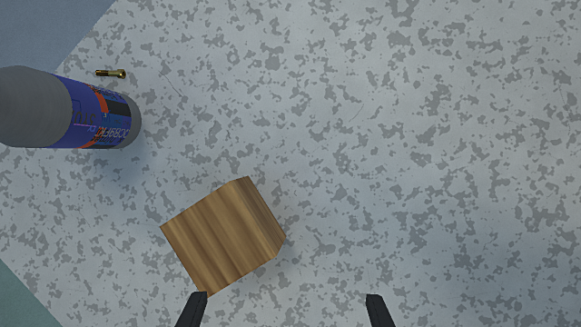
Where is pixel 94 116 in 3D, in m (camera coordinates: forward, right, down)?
(0.230, -0.128, -0.031)

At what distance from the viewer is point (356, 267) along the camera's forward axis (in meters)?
0.273

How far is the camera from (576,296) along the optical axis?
0.841 feet

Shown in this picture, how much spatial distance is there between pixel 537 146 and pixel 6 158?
425mm

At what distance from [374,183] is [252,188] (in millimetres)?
93

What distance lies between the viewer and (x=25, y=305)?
1269 millimetres

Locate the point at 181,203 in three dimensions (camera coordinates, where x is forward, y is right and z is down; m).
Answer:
(0.286, -0.089, 0.033)

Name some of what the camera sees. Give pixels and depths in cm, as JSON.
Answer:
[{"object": "bottle", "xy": [63, 113], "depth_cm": 20.3}, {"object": "bolt", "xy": [110, 73], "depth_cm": 28.3}, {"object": "cube", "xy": [224, 235], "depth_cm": 22.5}]

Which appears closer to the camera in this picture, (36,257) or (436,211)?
(436,211)

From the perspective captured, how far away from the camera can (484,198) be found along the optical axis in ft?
0.856

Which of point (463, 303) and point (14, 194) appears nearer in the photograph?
point (463, 303)

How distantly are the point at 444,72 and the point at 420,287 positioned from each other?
0.163 metres

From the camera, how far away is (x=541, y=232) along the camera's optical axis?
25.7 centimetres

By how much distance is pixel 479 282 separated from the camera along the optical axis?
0.863ft

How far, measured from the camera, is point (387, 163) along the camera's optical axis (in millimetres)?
268

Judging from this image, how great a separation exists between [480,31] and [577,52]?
6.8cm

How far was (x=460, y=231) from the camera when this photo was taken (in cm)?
26.3
